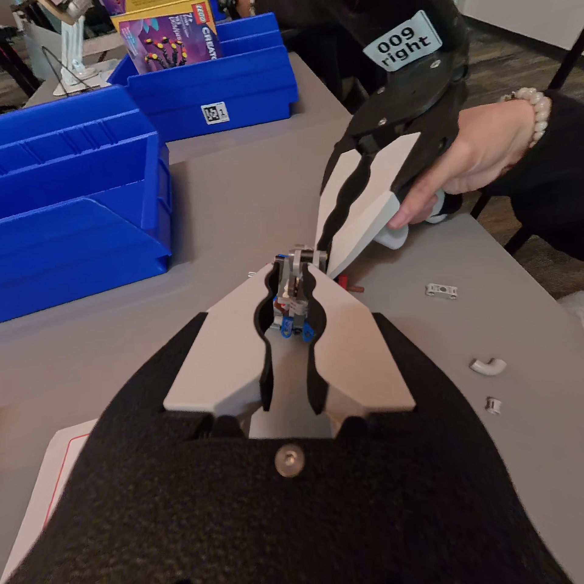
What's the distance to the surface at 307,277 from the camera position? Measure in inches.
4.8
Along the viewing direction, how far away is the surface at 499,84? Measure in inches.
72.9
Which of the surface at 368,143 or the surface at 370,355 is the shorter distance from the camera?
surface at 370,355
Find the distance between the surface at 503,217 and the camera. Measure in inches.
46.8
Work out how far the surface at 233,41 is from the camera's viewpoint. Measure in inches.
19.6
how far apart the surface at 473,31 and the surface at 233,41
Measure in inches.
135.1
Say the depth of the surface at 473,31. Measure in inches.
95.9
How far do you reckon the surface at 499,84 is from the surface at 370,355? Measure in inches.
111.7
